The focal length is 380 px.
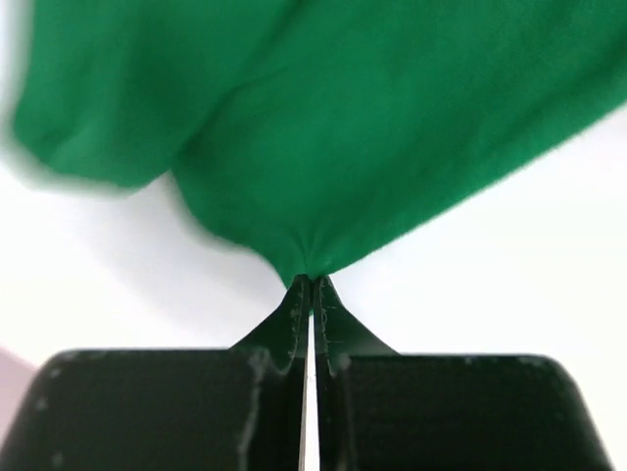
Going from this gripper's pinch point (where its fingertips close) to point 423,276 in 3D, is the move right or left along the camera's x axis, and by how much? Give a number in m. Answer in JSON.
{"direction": "right", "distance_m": 0.053}

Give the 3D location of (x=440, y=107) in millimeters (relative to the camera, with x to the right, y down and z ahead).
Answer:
(45, -48, 140)

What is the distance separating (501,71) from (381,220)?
2.90 inches

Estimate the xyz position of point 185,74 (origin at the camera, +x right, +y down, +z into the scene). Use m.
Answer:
(-0.050, -0.063, 0.145)

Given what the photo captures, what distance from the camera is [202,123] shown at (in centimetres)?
15.9

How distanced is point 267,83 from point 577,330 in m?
0.180

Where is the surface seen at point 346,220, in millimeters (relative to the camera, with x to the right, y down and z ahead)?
(13, -8, 175)

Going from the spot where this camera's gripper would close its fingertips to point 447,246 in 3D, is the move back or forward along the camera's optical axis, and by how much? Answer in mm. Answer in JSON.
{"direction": "forward", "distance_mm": 23}

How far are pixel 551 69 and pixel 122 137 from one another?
16.5cm

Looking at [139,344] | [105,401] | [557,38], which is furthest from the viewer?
[139,344]

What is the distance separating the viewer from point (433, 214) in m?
0.165

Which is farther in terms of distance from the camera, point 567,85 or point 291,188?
point 291,188

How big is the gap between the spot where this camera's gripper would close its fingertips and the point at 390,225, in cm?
4.9

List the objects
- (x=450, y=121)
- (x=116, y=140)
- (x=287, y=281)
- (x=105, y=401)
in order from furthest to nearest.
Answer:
(x=287, y=281)
(x=116, y=140)
(x=450, y=121)
(x=105, y=401)

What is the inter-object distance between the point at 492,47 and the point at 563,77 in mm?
25

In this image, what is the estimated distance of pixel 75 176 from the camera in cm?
19.0

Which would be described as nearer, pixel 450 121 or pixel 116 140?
pixel 450 121

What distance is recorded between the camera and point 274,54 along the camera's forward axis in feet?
0.450

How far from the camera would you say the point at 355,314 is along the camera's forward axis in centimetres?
20.8

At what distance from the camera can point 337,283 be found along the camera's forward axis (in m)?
0.198

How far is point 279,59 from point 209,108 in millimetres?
36

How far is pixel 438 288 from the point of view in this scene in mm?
187

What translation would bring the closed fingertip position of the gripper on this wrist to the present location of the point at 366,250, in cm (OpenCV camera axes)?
(2.6, -1.2, 3.2)

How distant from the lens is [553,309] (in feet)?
0.586

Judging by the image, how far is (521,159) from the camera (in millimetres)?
143

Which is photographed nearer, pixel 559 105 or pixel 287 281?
pixel 559 105

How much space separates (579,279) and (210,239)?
0.177 meters
